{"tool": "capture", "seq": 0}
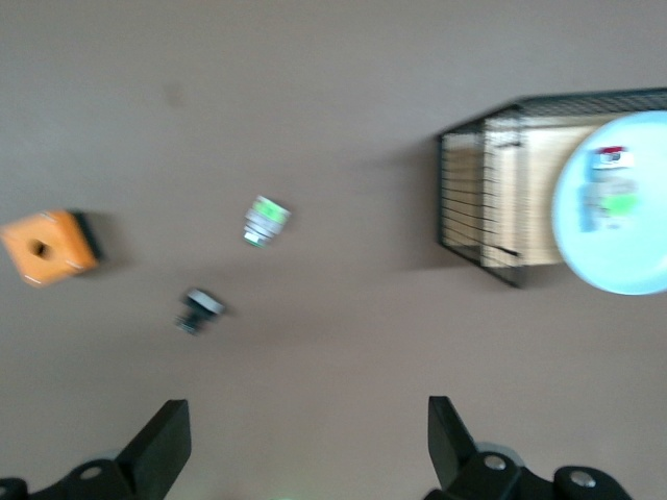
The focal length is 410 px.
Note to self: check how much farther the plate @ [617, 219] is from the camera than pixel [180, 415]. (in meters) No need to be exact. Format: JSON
{"estimate_m": 0.28}
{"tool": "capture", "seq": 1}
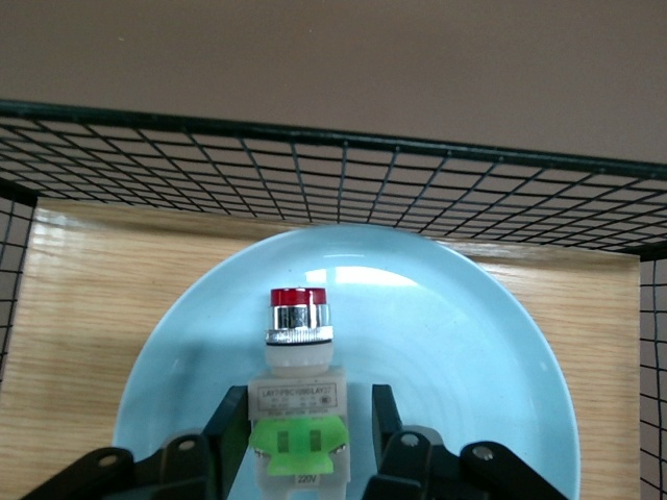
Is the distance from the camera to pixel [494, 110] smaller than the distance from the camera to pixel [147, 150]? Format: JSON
{"estimate": false}
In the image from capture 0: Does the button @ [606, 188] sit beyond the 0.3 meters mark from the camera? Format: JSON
{"estimate": true}
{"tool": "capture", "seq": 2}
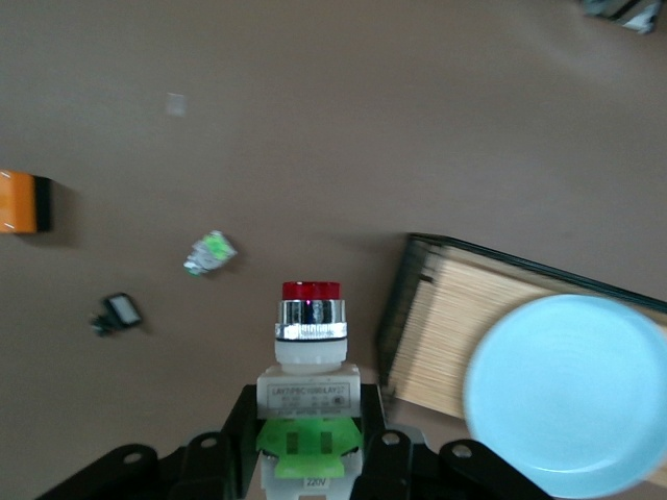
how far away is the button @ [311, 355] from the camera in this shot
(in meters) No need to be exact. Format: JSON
{"estimate_m": 0.15}
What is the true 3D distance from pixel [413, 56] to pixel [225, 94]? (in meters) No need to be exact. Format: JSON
{"estimate_m": 0.25}
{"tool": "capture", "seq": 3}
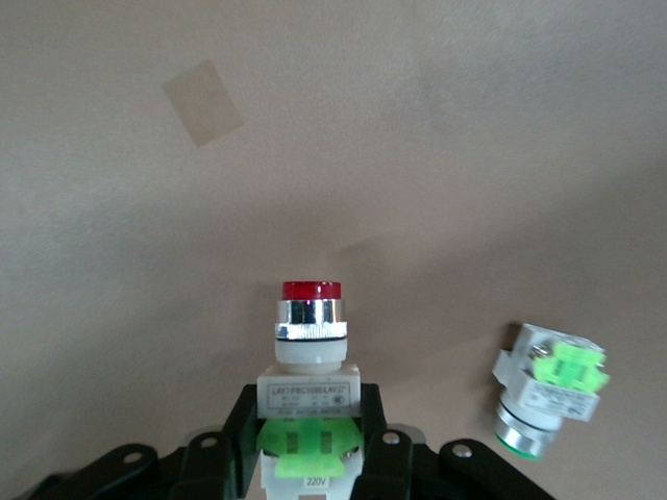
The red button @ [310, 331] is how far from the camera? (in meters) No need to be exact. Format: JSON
{"estimate_m": 0.15}
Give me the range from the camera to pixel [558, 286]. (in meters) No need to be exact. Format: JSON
{"estimate_m": 0.20}
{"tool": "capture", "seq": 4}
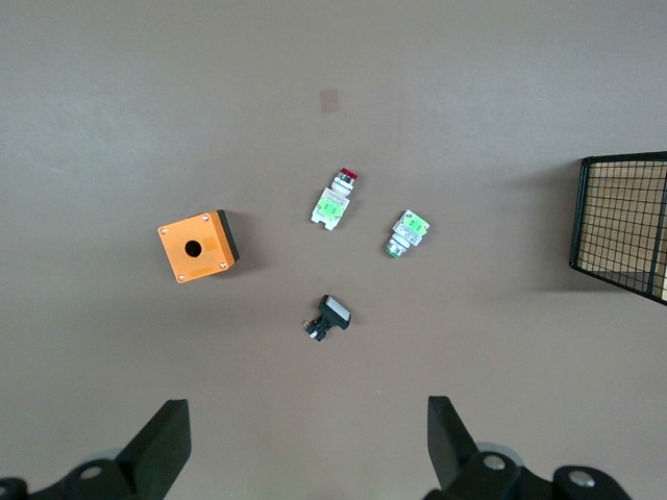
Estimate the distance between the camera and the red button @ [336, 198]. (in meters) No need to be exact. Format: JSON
{"estimate_m": 0.54}
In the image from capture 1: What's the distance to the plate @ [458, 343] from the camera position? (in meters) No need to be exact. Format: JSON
{"estimate_m": 0.19}
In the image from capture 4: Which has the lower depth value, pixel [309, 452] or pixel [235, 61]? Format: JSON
{"estimate": "pixel [235, 61]"}
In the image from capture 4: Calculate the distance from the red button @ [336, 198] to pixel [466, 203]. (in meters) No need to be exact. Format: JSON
{"estimate_m": 0.18}
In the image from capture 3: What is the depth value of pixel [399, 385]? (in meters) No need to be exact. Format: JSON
{"estimate_m": 0.21}
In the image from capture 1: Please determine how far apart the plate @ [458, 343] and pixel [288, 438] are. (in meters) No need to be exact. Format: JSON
{"estimate_m": 0.09}
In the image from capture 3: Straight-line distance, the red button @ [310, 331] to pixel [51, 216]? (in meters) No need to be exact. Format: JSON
{"estimate_m": 0.13}
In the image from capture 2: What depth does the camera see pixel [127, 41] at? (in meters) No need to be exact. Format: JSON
{"estimate_m": 0.54}
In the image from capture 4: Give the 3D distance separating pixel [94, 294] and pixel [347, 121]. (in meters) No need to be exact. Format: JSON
{"estimate_m": 0.45}
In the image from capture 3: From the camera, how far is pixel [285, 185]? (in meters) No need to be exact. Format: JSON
{"estimate_m": 0.18}
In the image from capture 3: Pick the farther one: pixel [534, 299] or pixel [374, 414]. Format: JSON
{"estimate": "pixel [534, 299]"}
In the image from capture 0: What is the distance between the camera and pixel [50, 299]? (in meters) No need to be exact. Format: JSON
{"estimate_m": 0.59}
